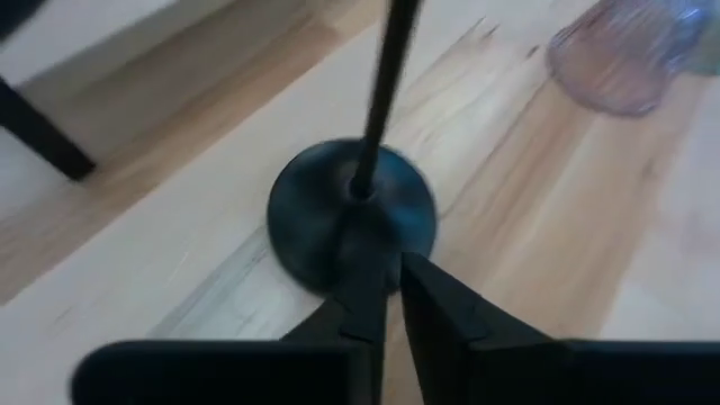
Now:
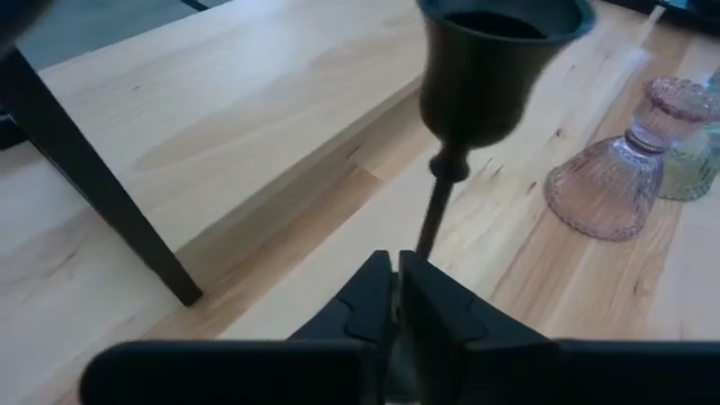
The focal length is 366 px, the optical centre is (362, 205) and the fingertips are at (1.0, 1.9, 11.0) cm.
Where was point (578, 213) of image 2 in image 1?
[586, 82]
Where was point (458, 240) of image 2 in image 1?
[440, 106]
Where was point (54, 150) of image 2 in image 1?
out of view
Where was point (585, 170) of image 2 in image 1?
[600, 25]
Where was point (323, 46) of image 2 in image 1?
out of view
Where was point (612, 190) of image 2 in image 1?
[631, 53]
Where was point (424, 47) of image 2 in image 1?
out of view
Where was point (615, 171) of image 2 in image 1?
[639, 25]
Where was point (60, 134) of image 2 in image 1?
out of view
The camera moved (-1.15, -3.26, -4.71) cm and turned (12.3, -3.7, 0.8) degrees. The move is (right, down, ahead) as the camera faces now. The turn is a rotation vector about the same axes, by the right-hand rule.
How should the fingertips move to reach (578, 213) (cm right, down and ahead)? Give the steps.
Same point in image 1: (586, 82)
Lens distortion: small
Corrected for the turn = (586, 82) rotated by (-12.3, 3.7, -0.8) degrees = (607, 158)
Parallax in y = 158 − 213 = -55 px
Pixels from centre = 158 − 205 = -47 px
Depth = (focal length × move down − pixels from centre × move ahead) / parallax = (366 × (-3.26) − (-47) × (-4.71)) / (-55) = (-1193.16 − 221.37) / (-55) = -1414.53 / (-55) = 25.7 cm
Right of the camera ≈ 15.4 cm
Down from the camera ≈ 0.5 cm
From the fingertips = (right, down, depth) − fingertips = (15.4, 0.5, 25.7) − (1.0, 1.9, 11.0) = (14.4, -1.4, 14.7) cm
Between the fingers? no
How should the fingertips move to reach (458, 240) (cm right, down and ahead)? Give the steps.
Same point in image 1: (440, 106)
Lens distortion: small
Corrected for the turn = (440, 106) rotated by (-12.3, 3.7, -0.8) degrees = (461, 185)
Parallax in y = 185 − 240 = -55 px
Pixels from centre = 185 − 205 = -20 px
Depth = (focal length × move down − pixels from centre × move ahead) / parallax = (366 × (-3.26) − (-20) × (-4.71)) / (-55) = (-1193.16 − 94.2) / (-55) = -1287.36 / (-55) = 23.4 cm
Right of the camera = (x − centre x) × depth / focal length = (458 − 362) × 23.4 / 366 = 6.1 cm
Down from the camera = (y − centre y) × depth / focal length = (240 − 205) × 23.4 / 366 = 2.2 cm
From the fingertips = (right, down, depth) − fingertips = (6.1, 2.2, 23.4) − (1.0, 1.9, 11.0) = (5.1, 0.3, 12.4) cm
Between the fingers? no
